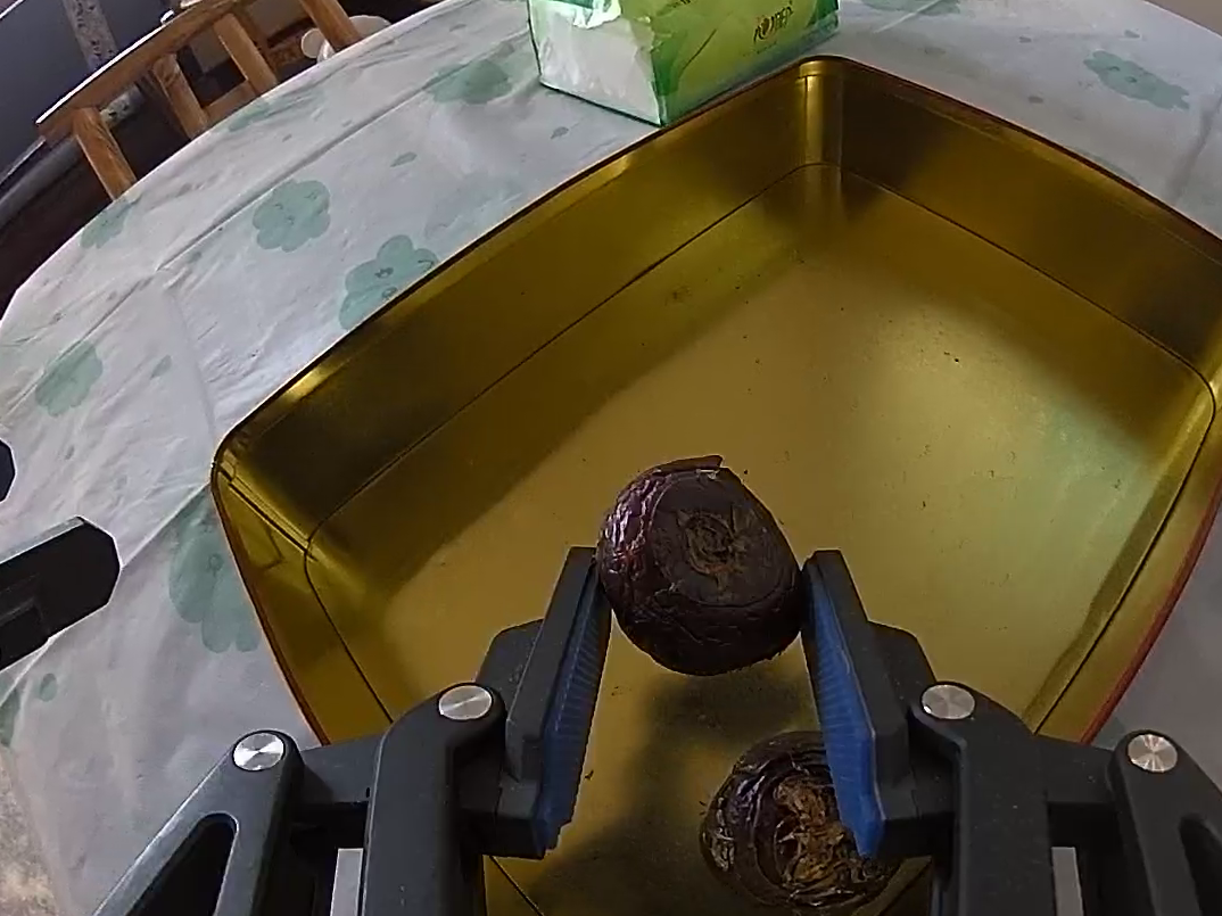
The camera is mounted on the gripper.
Input: The dark wrinkled fruit at pixel (x=698, y=569) width (m)? Roughly is fine.
Output: About 0.03 m
Input: Kindly provide the distance between the dark wrinkled fruit at pixel (x=698, y=569) and the gold tin tray at pixel (x=936, y=346). In m, please. Roughly is fine.
Output: About 0.13 m
